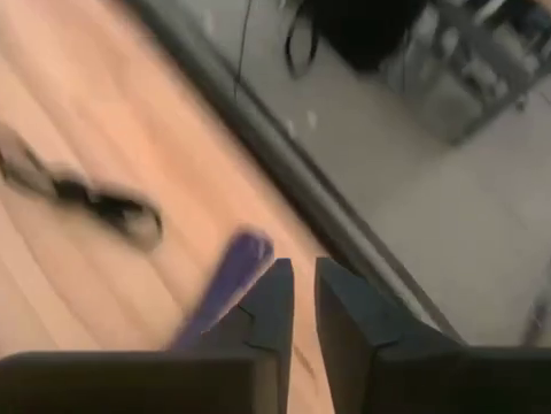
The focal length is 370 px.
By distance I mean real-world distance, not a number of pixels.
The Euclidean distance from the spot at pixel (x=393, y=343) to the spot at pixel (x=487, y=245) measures two hundred thirty-four centimetres.
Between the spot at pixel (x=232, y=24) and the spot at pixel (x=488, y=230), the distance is one hundred eighty-one centimetres.
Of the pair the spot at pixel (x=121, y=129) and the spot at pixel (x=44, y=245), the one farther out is the spot at pixel (x=121, y=129).
